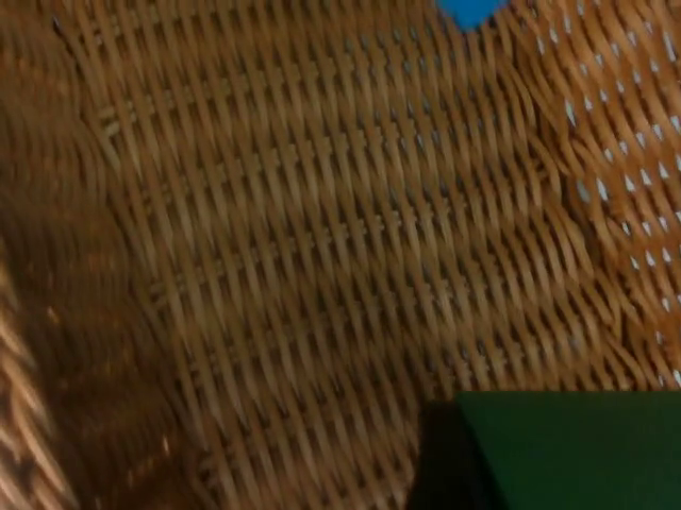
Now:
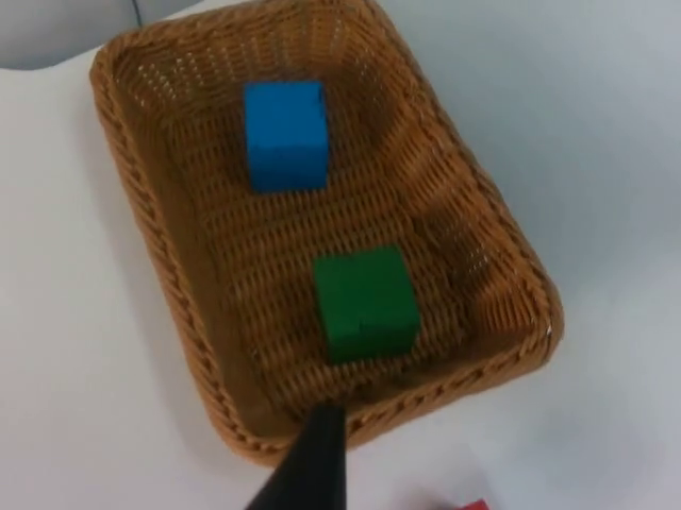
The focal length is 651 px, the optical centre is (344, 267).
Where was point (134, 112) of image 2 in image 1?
out of view
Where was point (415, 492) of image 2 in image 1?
out of view
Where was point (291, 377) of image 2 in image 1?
out of view
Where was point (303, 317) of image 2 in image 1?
[323, 393]
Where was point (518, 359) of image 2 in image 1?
out of view
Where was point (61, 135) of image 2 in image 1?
out of view
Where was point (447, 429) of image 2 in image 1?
out of view
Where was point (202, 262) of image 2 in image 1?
[95, 257]
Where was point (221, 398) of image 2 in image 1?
out of view
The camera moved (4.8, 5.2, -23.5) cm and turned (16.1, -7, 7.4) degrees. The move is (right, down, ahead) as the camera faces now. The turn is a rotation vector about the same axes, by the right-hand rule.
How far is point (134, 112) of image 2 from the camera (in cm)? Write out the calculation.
In image 1: out of view, so can't triangulate
Depth ~ 41.3 cm
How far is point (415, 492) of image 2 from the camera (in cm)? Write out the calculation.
In image 1: out of view, so can't triangulate
Depth ~ 36.9 cm
